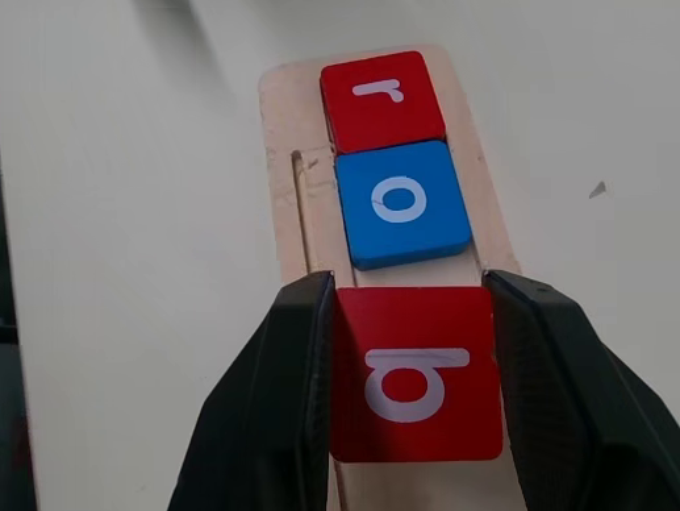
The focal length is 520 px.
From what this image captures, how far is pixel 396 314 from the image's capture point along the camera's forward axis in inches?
4.04

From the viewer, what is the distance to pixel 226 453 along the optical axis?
0.202ft

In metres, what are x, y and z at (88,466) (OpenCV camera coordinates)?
(-0.059, 0.050, 0.126)

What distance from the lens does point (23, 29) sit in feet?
0.58

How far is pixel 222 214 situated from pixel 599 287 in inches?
4.01

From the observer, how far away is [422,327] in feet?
0.34

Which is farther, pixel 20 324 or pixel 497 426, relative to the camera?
pixel 20 324

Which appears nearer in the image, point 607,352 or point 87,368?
point 607,352

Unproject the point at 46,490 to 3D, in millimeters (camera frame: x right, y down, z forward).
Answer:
(-69, 55, 125)

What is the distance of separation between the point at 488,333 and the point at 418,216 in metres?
0.04

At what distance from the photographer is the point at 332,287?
0.09 m

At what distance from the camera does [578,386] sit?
0.06 m

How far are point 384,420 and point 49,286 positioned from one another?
0.10 metres

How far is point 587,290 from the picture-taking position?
133mm

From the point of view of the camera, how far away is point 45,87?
166 millimetres

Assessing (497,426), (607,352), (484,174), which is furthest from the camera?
(484,174)

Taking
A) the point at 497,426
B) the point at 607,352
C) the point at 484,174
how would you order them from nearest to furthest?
the point at 607,352
the point at 497,426
the point at 484,174

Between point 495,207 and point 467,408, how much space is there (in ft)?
0.19

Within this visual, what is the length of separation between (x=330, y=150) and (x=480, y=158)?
0.04 meters

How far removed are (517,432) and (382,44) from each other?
12.4 cm

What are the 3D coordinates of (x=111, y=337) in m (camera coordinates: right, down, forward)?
(-0.058, 0.021, 0.135)

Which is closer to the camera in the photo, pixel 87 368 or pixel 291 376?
pixel 291 376

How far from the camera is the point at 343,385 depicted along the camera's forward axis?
0.328 ft
